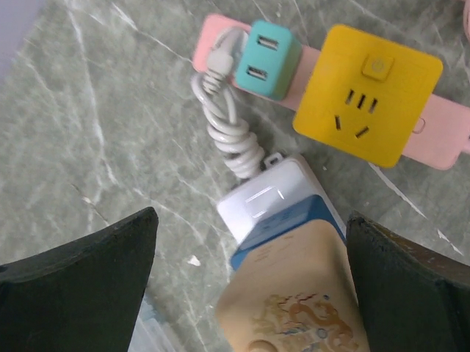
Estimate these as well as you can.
Compute the distance along the gripper's forward axis from the finger tips to the teal adapter. [centimetres]

9.1

Do you need to move left to be aligned with the pink power strip?

no

How far to the side of the end effector does the teal adapter lie? [centimetres]

right 1.0

